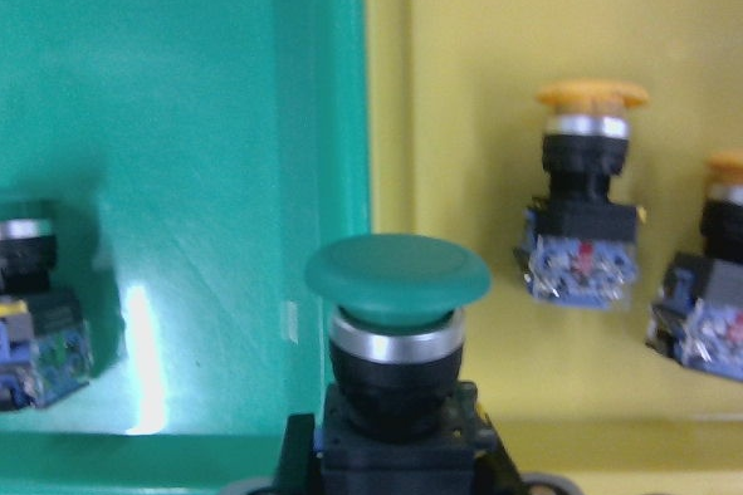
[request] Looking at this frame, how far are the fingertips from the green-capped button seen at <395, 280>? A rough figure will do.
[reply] 7 centimetres
